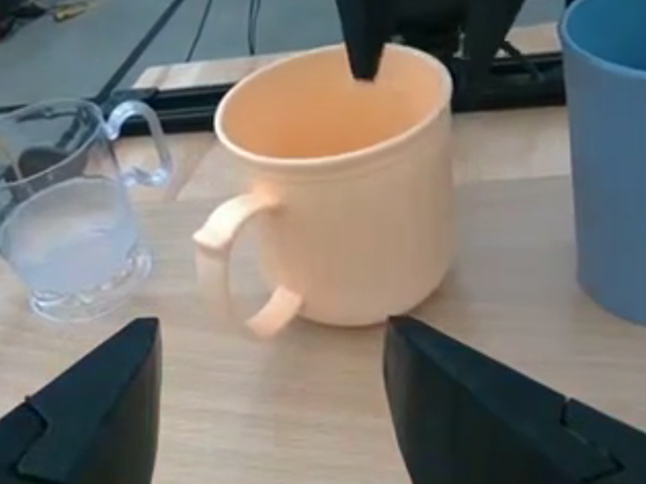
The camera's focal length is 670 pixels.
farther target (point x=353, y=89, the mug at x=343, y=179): point x=353, y=89
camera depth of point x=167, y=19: 337 centimetres
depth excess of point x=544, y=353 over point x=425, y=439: 16 centimetres
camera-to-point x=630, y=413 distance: 23 centimetres
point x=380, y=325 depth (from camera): 28 centimetres
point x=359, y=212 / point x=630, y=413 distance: 11 centimetres
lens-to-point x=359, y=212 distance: 23 centimetres
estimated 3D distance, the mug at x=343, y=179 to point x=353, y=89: 7 centimetres
